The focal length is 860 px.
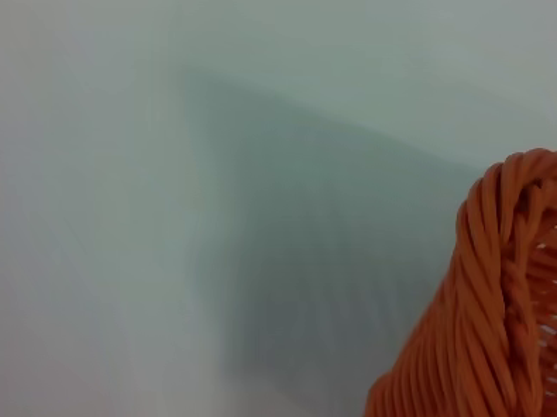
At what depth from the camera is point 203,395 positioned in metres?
0.275

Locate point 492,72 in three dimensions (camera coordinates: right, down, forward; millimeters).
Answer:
(109, -69, 438)

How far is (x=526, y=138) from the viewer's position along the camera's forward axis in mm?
427

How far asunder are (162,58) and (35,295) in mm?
112

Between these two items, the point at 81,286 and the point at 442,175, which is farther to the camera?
the point at 442,175

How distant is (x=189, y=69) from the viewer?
33.6 centimetres

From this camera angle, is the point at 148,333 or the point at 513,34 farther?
the point at 513,34

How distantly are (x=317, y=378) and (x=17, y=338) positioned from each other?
10.3cm

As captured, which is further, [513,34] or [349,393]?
[513,34]

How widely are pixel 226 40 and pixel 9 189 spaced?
119 mm

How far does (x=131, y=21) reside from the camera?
0.332 m

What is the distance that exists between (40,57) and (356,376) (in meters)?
0.160

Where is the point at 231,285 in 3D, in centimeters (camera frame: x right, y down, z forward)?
(-1.6, 2.7, 30.0)

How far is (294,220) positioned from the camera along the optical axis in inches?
12.90

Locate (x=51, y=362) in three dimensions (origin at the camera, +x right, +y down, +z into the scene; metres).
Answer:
(-0.068, 0.046, 0.257)

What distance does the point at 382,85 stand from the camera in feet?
1.281

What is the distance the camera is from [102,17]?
326 millimetres

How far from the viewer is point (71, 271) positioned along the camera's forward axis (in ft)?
0.898

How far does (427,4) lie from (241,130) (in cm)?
15.3

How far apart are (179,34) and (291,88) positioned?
0.052 metres

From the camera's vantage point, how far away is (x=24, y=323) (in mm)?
259
